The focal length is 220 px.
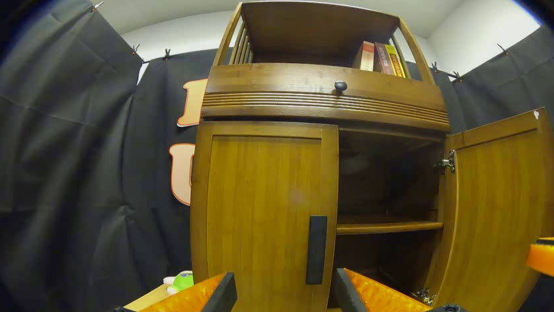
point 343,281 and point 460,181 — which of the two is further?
point 460,181

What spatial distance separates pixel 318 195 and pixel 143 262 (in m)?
0.990

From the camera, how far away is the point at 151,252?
83.4 centimetres

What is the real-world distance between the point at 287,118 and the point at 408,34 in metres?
0.571

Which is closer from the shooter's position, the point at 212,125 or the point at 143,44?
the point at 212,125

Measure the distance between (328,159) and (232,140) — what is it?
0.181m

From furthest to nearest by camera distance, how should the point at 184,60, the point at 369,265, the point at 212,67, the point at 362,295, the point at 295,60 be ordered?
the point at 184,60, the point at 295,60, the point at 369,265, the point at 212,67, the point at 362,295

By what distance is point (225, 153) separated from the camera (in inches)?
15.24

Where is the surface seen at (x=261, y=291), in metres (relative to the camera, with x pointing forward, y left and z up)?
(0.335, 0.033, -0.296)

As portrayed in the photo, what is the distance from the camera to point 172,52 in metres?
1.129

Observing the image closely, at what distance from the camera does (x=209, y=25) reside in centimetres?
119.7

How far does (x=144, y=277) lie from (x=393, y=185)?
3.997ft

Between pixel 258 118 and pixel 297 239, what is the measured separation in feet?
0.873

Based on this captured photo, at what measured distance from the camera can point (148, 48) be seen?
1.164 meters

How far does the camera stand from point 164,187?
0.913m

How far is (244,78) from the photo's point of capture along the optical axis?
0.428 m

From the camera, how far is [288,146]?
385mm

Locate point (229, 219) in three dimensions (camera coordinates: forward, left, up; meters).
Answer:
(0.363, 0.087, -0.128)

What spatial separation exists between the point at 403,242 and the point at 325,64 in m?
0.850

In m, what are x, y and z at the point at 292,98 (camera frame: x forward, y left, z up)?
(0.404, -0.030, 0.130)

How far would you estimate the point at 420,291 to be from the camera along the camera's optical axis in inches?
13.25

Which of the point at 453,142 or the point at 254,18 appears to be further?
the point at 254,18

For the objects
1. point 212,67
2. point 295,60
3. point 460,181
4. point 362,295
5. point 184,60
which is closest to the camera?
point 362,295
